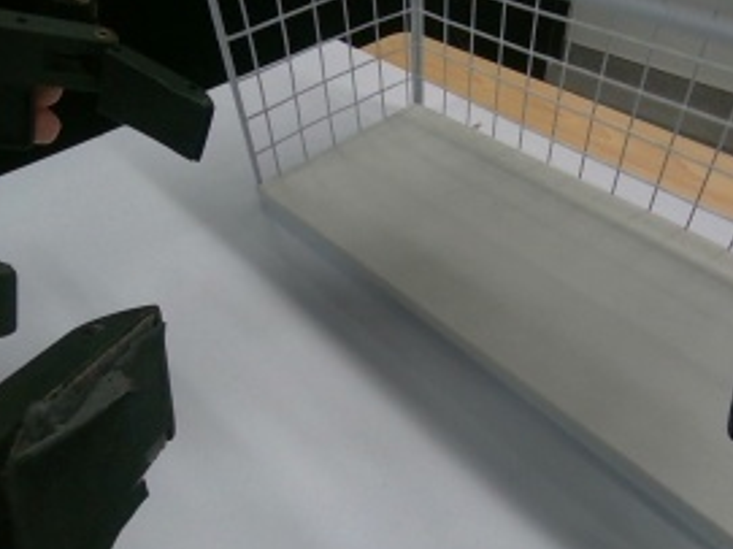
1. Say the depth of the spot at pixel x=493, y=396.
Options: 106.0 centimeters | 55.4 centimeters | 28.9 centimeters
28.9 centimeters
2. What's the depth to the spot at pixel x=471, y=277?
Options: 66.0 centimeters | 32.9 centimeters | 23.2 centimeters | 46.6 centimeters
32.9 centimeters
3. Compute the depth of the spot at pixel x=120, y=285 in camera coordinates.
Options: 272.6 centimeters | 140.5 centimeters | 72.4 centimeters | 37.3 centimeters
37.3 centimeters
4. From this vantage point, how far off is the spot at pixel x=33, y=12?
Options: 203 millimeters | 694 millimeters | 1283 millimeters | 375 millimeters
203 millimeters
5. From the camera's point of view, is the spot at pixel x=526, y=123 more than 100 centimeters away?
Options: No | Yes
No
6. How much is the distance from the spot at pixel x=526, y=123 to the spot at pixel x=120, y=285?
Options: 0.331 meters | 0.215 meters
0.331 meters
